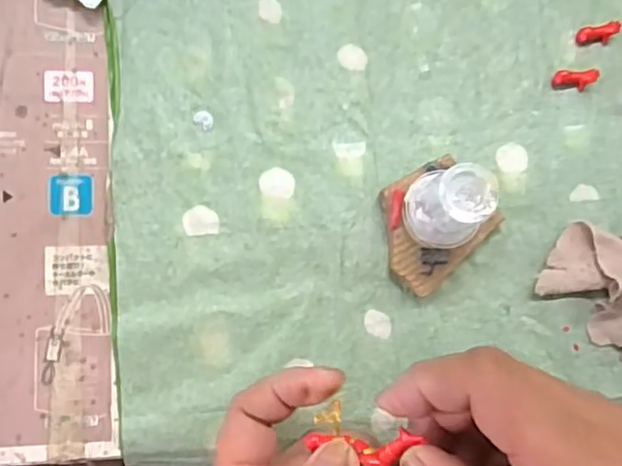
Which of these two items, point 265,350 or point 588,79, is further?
point 588,79

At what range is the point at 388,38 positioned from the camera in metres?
0.34

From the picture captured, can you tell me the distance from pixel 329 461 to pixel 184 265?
0.410 ft

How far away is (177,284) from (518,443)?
177 mm

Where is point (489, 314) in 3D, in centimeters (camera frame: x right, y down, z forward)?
(9.3, 4.3, 32.2)

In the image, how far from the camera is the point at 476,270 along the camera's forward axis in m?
0.32

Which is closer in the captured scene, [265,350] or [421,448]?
[421,448]

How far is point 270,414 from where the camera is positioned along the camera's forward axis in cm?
27.0

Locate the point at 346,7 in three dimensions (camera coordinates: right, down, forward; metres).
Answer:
(0.019, -0.119, 0.342)

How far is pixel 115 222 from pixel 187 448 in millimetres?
115

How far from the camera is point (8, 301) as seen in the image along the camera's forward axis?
297 millimetres

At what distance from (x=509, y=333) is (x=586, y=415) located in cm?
11.9

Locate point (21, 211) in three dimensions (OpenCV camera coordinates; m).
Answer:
(-0.140, -0.010, 0.306)

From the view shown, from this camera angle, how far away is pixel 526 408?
19.8cm

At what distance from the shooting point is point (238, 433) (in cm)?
26.5

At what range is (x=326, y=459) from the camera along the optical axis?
0.768ft

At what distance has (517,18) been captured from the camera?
1.152 feet

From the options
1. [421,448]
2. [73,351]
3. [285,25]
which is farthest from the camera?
[285,25]

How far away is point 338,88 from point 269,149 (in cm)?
4.9

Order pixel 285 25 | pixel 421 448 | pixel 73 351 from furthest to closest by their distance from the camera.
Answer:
pixel 285 25
pixel 73 351
pixel 421 448

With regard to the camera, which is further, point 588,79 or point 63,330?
point 588,79

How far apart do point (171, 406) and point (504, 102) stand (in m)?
0.23

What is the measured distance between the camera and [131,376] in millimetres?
296
